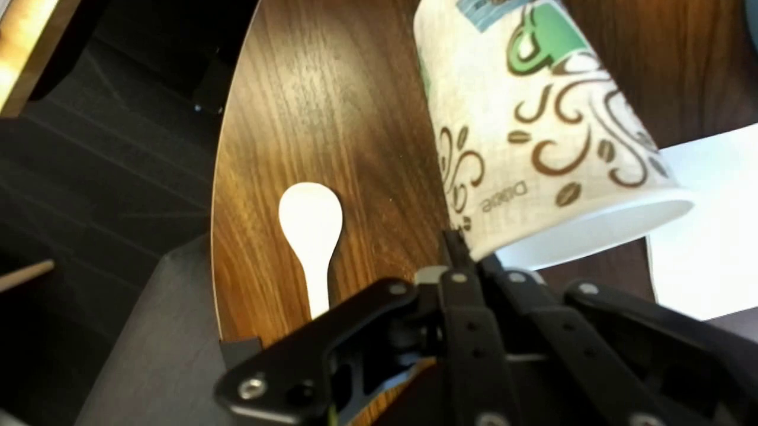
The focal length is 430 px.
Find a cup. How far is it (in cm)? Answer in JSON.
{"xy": [561, 188], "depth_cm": 12.5}
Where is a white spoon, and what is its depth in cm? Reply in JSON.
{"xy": [309, 203], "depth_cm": 25.9}
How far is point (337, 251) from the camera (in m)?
0.276
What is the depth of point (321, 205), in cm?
26.0
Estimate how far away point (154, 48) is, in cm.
120.6
